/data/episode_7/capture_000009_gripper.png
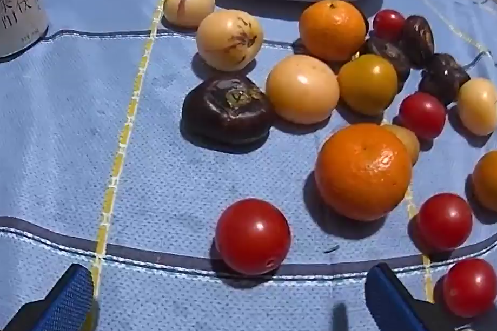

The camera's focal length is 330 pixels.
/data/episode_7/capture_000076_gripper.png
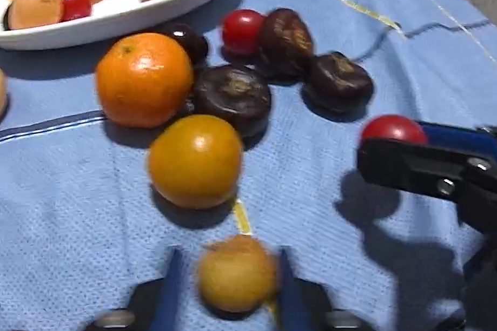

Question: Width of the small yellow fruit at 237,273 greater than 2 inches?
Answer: no

